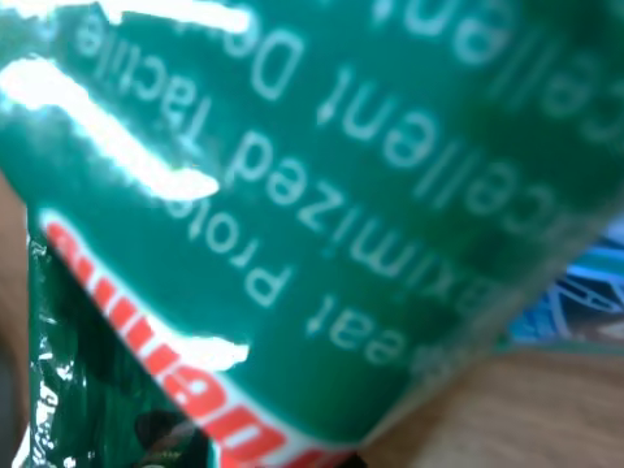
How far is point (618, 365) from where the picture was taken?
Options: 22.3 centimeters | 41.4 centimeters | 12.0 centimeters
12.0 centimeters
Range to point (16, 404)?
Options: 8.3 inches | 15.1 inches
15.1 inches
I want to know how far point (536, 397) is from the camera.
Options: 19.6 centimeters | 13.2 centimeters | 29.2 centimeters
13.2 centimeters
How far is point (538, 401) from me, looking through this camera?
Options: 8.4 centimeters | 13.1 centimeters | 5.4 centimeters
13.1 centimeters
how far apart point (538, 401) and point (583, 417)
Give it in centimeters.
1.1 centimeters
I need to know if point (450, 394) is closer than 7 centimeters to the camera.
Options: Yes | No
No
